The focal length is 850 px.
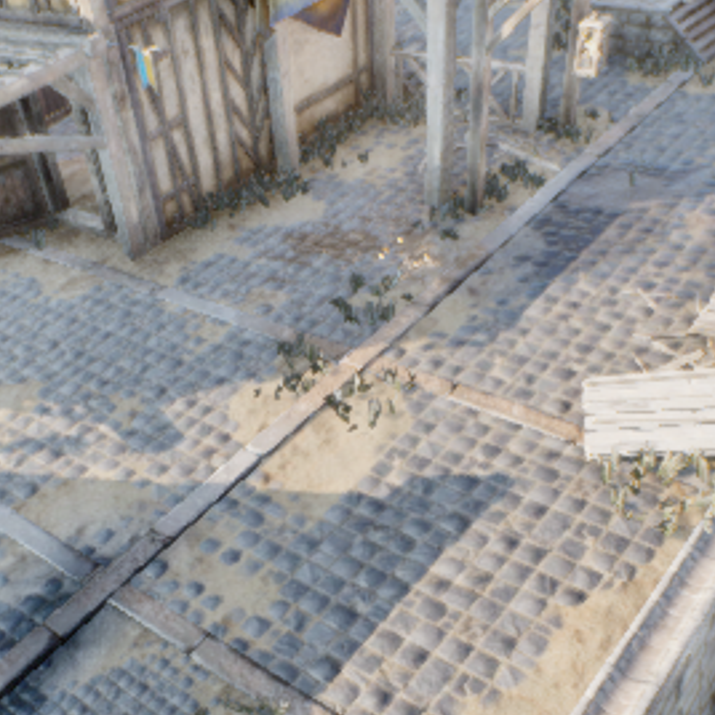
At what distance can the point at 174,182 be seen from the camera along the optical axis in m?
12.9

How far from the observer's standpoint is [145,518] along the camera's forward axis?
8.23 metres

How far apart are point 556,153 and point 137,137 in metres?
6.28

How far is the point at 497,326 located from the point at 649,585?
4045 mm

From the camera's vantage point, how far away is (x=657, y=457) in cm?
850

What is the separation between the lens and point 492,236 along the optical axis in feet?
40.2

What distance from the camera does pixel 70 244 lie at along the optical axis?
43.6 feet

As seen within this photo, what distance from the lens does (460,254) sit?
12.1 m

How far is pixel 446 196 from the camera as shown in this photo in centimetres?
1314

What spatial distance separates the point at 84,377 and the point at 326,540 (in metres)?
4.20

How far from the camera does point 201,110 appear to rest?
13045mm

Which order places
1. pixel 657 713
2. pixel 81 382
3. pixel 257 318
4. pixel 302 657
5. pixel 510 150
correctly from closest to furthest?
pixel 302 657 < pixel 657 713 < pixel 81 382 < pixel 257 318 < pixel 510 150

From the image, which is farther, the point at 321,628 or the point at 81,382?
the point at 81,382

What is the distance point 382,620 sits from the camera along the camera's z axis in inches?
279

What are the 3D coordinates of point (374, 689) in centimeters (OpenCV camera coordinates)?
(14, 266, 652)

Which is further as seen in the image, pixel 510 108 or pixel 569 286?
pixel 510 108

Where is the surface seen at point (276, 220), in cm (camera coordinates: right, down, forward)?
(-130, -192, 1332)

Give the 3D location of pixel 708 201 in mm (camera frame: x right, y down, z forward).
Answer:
(4448, -1841, 12660)

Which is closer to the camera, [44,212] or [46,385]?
[46,385]

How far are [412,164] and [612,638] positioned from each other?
30.3 ft

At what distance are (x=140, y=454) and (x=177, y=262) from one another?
13.7ft

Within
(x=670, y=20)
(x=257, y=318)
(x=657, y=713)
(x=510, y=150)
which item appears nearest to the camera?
(x=657, y=713)

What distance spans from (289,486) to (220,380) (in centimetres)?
210
